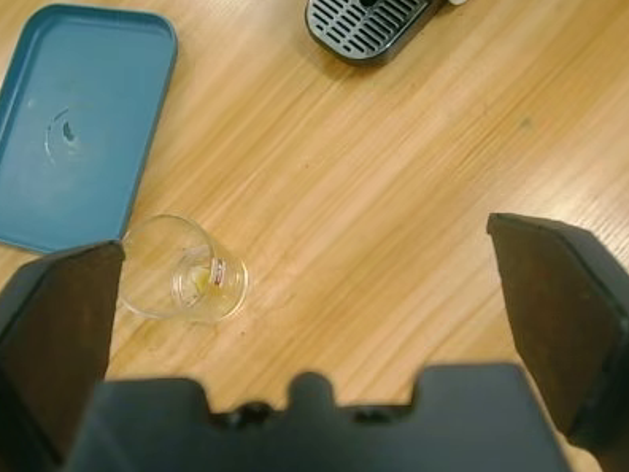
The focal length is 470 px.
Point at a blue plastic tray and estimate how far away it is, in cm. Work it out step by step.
Location: (59, 166)
Endpoints: (33, 249), (105, 10)
Span in pixels = sqrt((105 - 33)^2 + (249 - 10)^2) = 250 px
Actual span: about 23.8 cm
Distance from the camera = focal length * actual span / span in pixels = 470 * 23.8 / 250 = 44.7 cm
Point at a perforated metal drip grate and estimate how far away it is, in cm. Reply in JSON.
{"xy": [362, 10], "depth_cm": 37.9}
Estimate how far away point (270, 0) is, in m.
0.425
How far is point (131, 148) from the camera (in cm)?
42.8
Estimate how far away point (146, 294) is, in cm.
40.4
